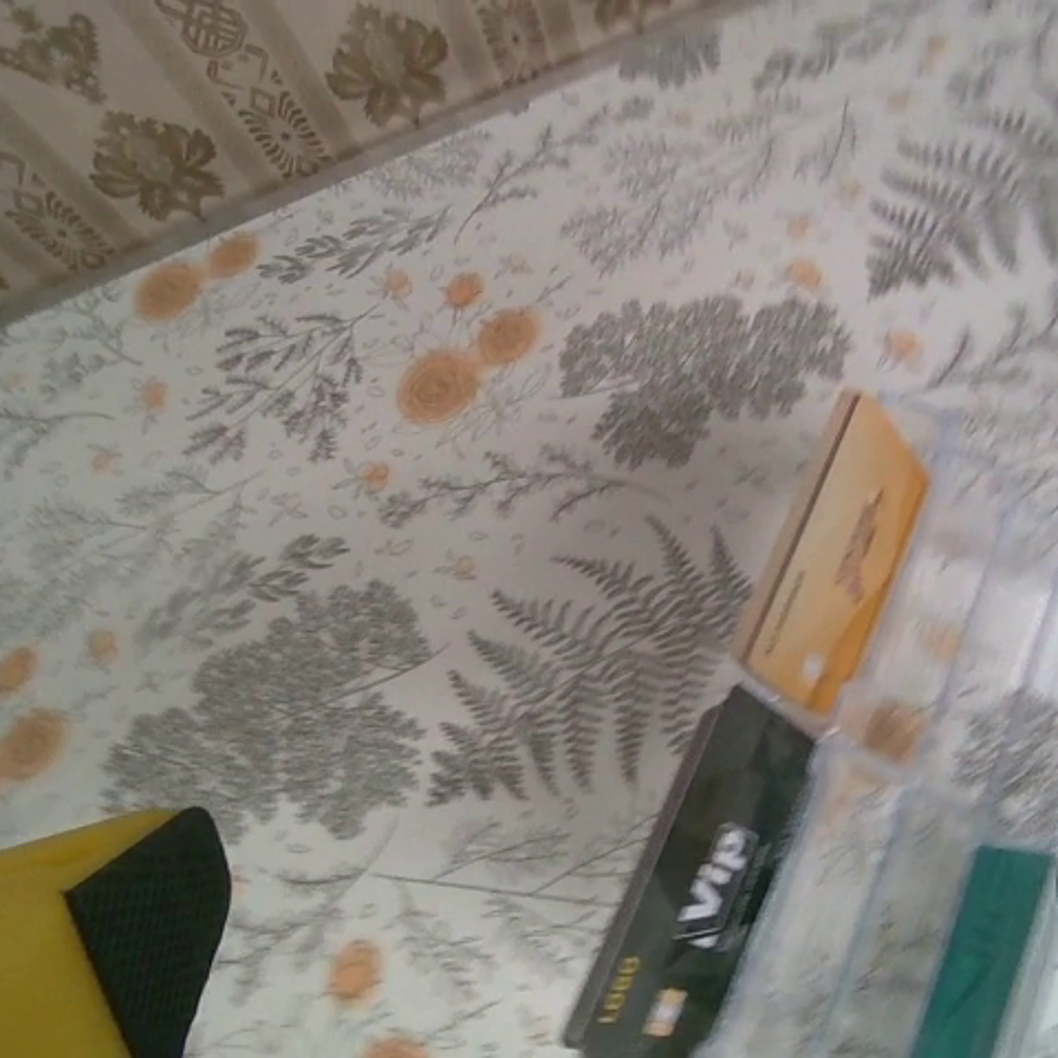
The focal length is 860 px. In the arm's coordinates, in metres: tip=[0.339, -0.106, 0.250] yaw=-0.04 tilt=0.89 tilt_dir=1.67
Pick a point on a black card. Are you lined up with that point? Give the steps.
Black card: pixel (704, 891)
Where the gripper would land if lowered straight down: (729, 884)
Offset right in the picture ~ -0.006 m
Offset up in the picture ~ -0.002 m
Picture right, in the arm's axes = (cos(yaw), sin(yaw)) = (cos(-0.04), sin(-0.04)) = (0.999, -0.040)
Picture up, in the arm's axes = (-sin(yaw), cos(yaw)) = (0.040, 0.999)
Move = offset right * picture right + offset up * picture up = -0.006 * (0.999, -0.040) + (-0.002) * (0.040, 0.999) = (-0.006, -0.002) m
Goal = tip + move = (0.339, -0.106) + (-0.006, -0.002) = (0.333, -0.108) m
Distance to move = sqrt((-0.006)**2 + (-0.002)**2) = 0.006 m
Lined up (within 0.02 m)? 0.006 < 0.02, so yes
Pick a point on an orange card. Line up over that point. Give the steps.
Orange card: pixel (849, 560)
Where the gripper would land if lowered straight down: (729, 884)
Offset right in the picture ~ 0.039 m
Offset up in the picture ~ 0.084 m
Picture right, in the arm's axes = (cos(yaw), sin(yaw)) = (cos(-0.04), sin(-0.04)) = (0.999, -0.040)
Picture up, in the arm's axes = (-sin(yaw), cos(yaw)) = (0.040, 0.999)
Move = offset right * picture right + offset up * picture up = 0.039 * (0.999, -0.040) + 0.084 * (0.040, 0.999) = (0.042, 0.082) m
Goal = tip + move = (0.339, -0.106) + (0.042, 0.082) = (0.381, -0.024) m
Distance to move = sqrt(0.042**2 + 0.082**2) = 0.092 m
Already lined up (within 0.02 m)? 0.092 >= 0.02, so no
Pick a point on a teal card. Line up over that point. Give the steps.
Teal card: pixel (1001, 953)
Where the gripper would land if lowered straight down: (729, 884)
Offset right in the picture ~ 0.079 m
Offset up in the picture ~ -0.020 m
Picture right, in the arm's axes = (cos(yaw), sin(yaw)) = (cos(-0.04), sin(-0.04)) = (0.999, -0.040)
Picture up, in the arm's axes = (-sin(yaw), cos(yaw)) = (0.040, 0.999)
Move = offset right * picture right + offset up * picture up = 0.079 * (0.999, -0.040) + (-0.020) * (0.040, 0.999) = (0.078, -0.023) m
Goal = tip + move = (0.339, -0.106) + (0.078, -0.023) = (0.417, -0.129) m
Distance to move = sqrt(0.078**2 + (-0.023)**2) = 0.081 m
Already lined up (within 0.02 m)? 0.081 >= 0.02, so no
